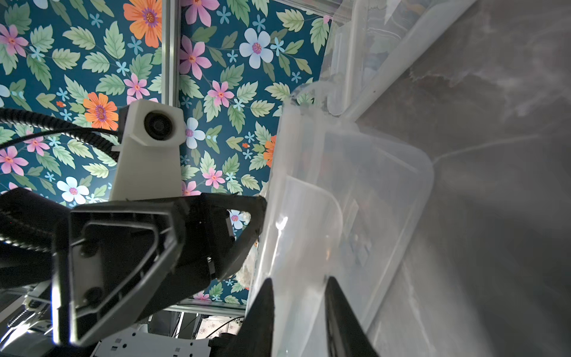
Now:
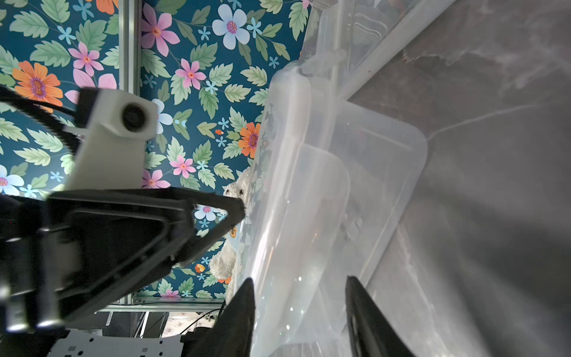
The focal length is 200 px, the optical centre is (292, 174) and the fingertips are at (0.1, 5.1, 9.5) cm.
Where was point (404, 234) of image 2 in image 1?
[409, 266]
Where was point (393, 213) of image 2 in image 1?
[399, 241]
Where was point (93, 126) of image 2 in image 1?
[124, 139]
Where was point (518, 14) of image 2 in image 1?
[519, 34]
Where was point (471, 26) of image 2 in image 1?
[474, 46]
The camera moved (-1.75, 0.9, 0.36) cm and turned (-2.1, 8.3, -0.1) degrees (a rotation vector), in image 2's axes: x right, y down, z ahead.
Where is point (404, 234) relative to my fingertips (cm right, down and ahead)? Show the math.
In image 1: (409, 266)
Lens distortion: small
Without the rotation = (409, 266) rotated by (2.1, -8.3, 0.1) degrees = (371, 252)
Disparity in x = 371 − 404 = -33 px
Pixels from centre = 371 − 292 = 79 px
Depth = (focal length × move right − pixels from centre × move ahead) / disparity = (200 × (-1.75) − 79 × 0.36) / (-33) = (-350 − 28.44) / (-33) = -378.44 / (-33) = 11.5 cm
Right of the camera ≈ 6.5 cm
Down from the camera ≈ 3.2 cm
Offset = (right, down, depth) − fingertips = (6.5, 3.2, 11.5) − (0.1, 5.1, 9.5) = (6.4, -1.9, 2.0) cm
If I closed now, would that point be between the fingertips? no
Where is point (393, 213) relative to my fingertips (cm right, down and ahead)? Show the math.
In image 1: (399, 241)
Lens distortion: small
Without the rotation = (399, 241) rotated by (2.1, -8.3, 0.1) degrees = (363, 229)
Disparity in x = 363 − 393 = -30 px
Pixels from centre = 363 − 292 = 71 px
Depth = (focal length × move right − pixels from centre × move ahead) / disparity = (200 × (-1.75) − 71 × 0.36) / (-30) = (-350 − 25.56) / (-30) = -375.56 / (-30) = 12.5 cm
Right of the camera = (x − centre x) × depth / focal length = (393 − 292) × 12.5 / 200 = 6.3 cm
Down from the camera = (y − centre y) × depth / focal length = (213 − 174) × 12.5 / 200 = 2.4 cm
Offset = (right, down, depth) − fingertips = (6.3, 2.4, 12.5) − (0.1, 5.1, 9.5) = (6.2, -2.7, 3.0) cm
If I closed now, would that point be between the fingertips? no
